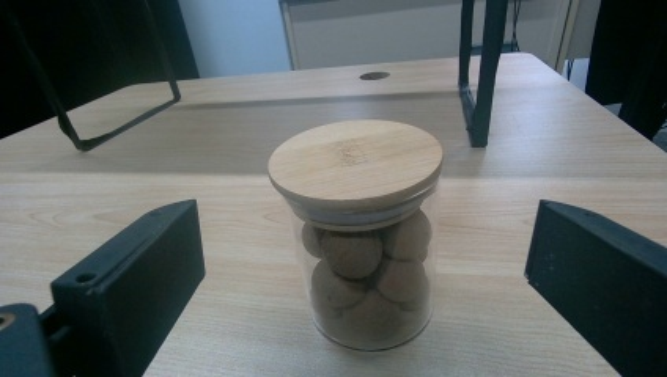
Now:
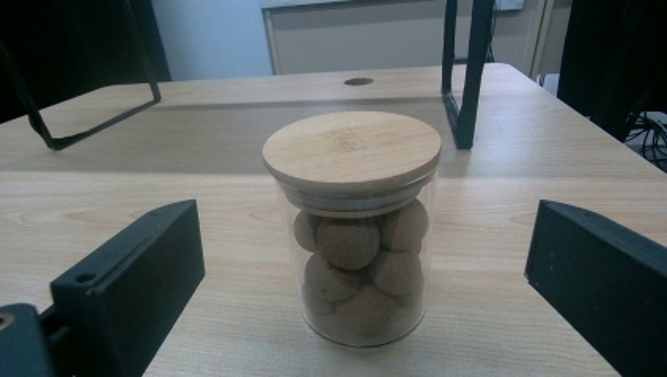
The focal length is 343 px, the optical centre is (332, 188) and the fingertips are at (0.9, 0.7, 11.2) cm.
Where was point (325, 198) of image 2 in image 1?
[326, 213]
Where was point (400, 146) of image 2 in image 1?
[401, 160]
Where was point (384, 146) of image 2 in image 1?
[385, 160]
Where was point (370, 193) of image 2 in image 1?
[369, 209]
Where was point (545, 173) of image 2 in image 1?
[561, 172]
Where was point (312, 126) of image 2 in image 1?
[317, 137]
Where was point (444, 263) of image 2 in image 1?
[452, 267]
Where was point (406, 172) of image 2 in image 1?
[403, 189]
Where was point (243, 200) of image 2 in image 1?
[257, 201]
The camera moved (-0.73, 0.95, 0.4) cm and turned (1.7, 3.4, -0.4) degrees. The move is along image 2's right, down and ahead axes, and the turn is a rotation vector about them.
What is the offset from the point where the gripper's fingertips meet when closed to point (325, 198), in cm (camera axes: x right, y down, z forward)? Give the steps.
In image 1: (326, 213)
Lens distortion: small
Without the rotation = (326, 213) rotated by (-1.7, -3.4, 0.4) degrees = (305, 223)
Disparity in y = 223 - 198 = 25 px
Pixels from centre = 223 - 188 = 35 px
Depth = (focal length * move down - pixels from centre * move ahead) / disparity = (343 * 0.95 - 35 * 0.4) / 25 = (325.85 - 14) / 25 = 311.85 / 25 = 12.5 cm
Right of the camera = (x - centre x) * depth / focal length = (325 - 332) * 12.5 / 343 = -0.3 cm
Down from the camera = (y - centre y) * depth / focal length = (198 - 188) * 12.5 / 343 = 0.4 cm
From the fingertips = (right, down, depth) - fingertips = (-0.3, 0.4, 12.5) - (0.9, 0.7, 11.2) = (-1.2, -0.3, 1.3) cm
If I closed now, would that point be between the fingertips? maybe
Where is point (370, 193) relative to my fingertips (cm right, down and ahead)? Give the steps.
In image 1: (369, 209)
Lens distortion: small
Without the rotation = (369, 209) rotated by (-1.7, -3.4, 0.4) degrees = (348, 219)
Disparity in y = 219 - 193 = 26 px
Pixels from centre = 219 - 188 = 31 px
Depth = (focal length * move down - pixels from centre * move ahead) / disparity = (343 * 0.95 - 31 * 0.4) / 26 = (325.85 - 12.4) / 26 = 313.45 / 26 = 12.1 cm
Right of the camera = (x - centre x) * depth / focal length = (370 - 332) * 12.1 / 343 = 1.3 cm
Down from the camera = (y - centre y) * depth / focal length = (193 - 188) * 12.1 / 343 = 0.2 cm
From the fingertips = (right, down, depth) - fingertips = (1.3, 0.2, 12.1) - (0.9, 0.7, 11.2) = (0.4, -0.5, 0.9) cm
If I closed now, would that point be between the fingertips? maybe
